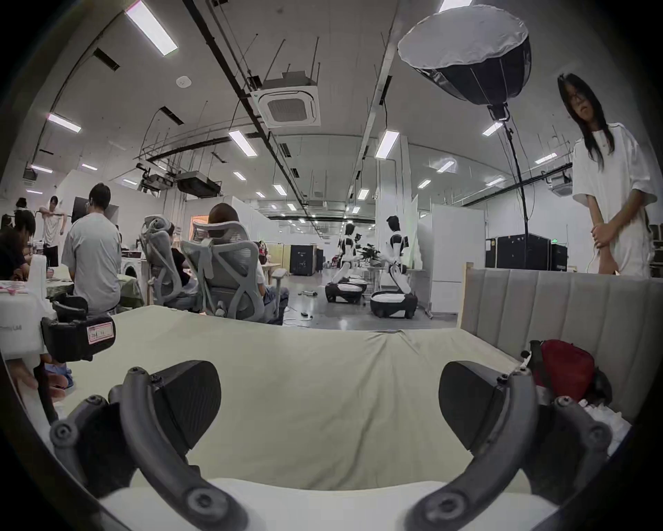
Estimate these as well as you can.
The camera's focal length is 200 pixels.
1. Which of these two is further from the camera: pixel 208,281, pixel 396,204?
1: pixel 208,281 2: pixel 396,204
2
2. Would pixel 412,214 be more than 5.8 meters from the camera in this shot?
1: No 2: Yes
1
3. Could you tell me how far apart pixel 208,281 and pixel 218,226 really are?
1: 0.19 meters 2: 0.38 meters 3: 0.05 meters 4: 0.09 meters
2
